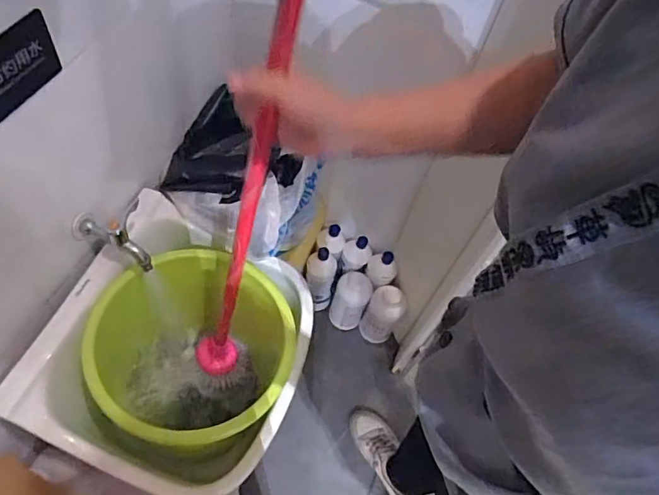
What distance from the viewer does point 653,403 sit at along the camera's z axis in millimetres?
211

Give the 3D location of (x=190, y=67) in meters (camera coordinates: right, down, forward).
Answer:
(-0.264, -0.339, 0.929)

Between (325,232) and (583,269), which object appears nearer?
(583,269)

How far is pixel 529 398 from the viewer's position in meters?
0.287

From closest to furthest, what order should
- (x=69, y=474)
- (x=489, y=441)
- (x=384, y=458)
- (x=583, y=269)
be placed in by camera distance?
(x=583, y=269) < (x=489, y=441) < (x=69, y=474) < (x=384, y=458)

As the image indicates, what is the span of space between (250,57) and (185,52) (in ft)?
0.483

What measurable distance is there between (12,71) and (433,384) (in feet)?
1.801

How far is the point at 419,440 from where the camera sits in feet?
3.397

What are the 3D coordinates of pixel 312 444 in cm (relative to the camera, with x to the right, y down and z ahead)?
(-4.5, 49.3, 125.5)

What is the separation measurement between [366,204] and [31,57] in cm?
83.9

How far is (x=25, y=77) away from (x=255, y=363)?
24.16 inches

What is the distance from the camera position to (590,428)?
23.8 cm

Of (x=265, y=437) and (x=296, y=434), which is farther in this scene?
(x=296, y=434)

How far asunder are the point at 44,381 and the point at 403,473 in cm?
71.6

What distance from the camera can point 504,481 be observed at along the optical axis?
0.383 m

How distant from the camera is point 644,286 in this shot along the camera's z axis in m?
0.223

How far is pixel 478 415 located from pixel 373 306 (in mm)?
862

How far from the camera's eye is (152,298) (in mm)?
838

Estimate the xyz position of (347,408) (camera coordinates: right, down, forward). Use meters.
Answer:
(0.045, 0.418, 1.309)

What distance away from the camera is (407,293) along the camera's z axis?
1255 millimetres

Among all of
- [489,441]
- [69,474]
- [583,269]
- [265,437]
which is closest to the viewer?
[583,269]

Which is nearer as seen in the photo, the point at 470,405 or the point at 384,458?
the point at 470,405

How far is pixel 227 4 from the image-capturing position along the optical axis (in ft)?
2.849
